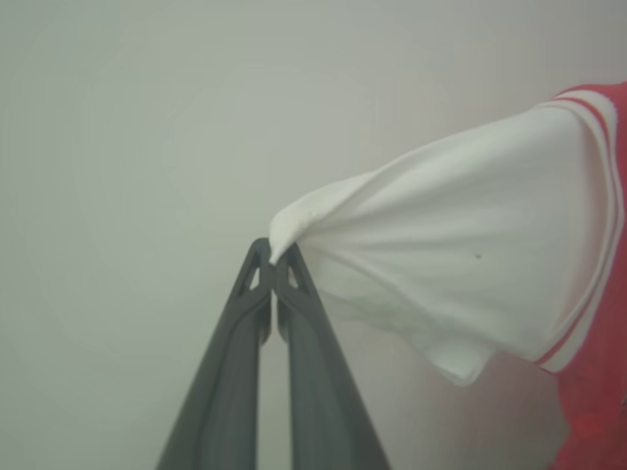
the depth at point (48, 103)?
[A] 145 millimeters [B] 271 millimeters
[B]

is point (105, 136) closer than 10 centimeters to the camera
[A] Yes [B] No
[B]

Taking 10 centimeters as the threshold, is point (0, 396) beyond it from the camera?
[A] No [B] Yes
[B]

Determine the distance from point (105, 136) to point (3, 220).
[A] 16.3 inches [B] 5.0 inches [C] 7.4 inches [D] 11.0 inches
[B]

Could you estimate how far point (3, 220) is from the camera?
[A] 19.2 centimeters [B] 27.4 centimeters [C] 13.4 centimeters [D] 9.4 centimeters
[B]

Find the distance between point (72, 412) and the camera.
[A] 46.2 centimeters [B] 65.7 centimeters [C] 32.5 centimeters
[C]

